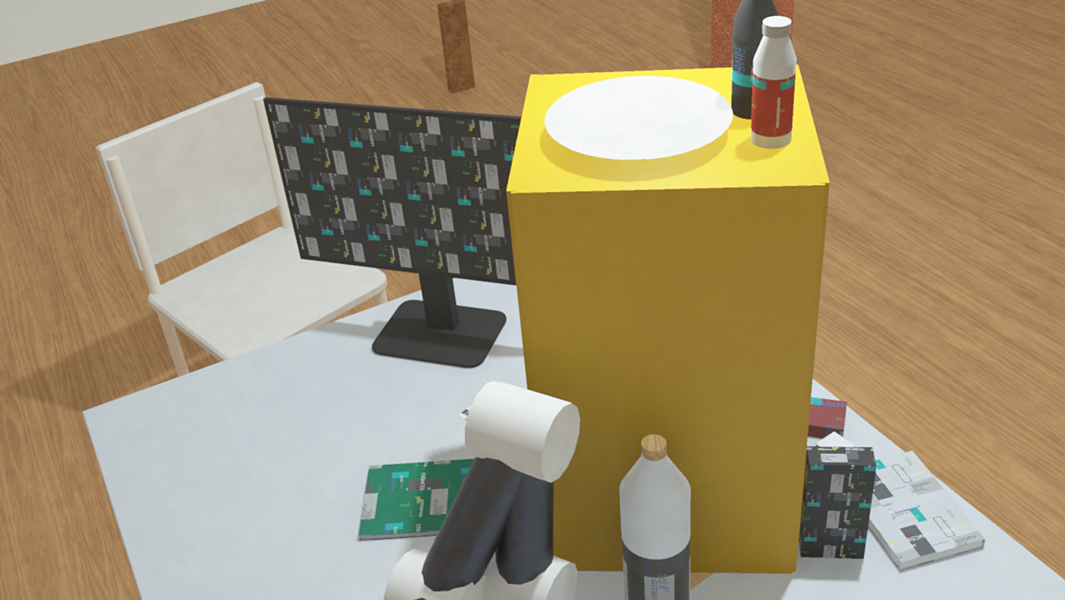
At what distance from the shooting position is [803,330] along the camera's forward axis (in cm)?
130.4

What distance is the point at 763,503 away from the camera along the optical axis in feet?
4.83

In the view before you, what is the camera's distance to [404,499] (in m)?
1.71

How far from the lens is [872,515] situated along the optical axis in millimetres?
1599

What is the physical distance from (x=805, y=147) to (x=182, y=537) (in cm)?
109.2

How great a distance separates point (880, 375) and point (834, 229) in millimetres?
723

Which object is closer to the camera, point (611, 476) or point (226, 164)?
point (611, 476)

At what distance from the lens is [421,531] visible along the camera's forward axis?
165.3 cm

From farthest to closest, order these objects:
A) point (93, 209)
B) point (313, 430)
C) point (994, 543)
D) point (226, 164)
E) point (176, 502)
point (93, 209)
point (226, 164)
point (313, 430)
point (176, 502)
point (994, 543)

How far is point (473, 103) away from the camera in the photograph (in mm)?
4462

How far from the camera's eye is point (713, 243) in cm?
124.5

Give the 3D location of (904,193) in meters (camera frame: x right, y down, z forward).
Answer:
(1.222, -0.351, 3.637)

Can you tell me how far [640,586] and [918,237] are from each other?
91.23 inches

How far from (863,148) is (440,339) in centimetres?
237.4

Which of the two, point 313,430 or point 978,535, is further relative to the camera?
point 313,430

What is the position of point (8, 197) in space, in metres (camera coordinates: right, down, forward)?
(-1.942, -0.379, 4.107)

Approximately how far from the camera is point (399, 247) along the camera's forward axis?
1975 mm
